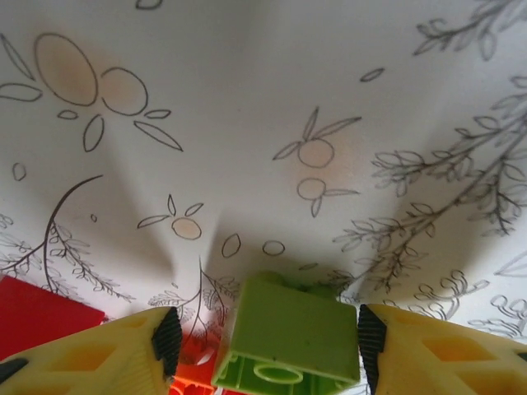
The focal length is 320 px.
In the camera's image, would moving the lime lego at x=288, y=328 straight to the left head it toward the red lego at x=42, y=317?
Answer: Yes
If the red lego at x=42, y=317 gets towed away from the middle of the image, which side goes last, right or left?
Answer: Right
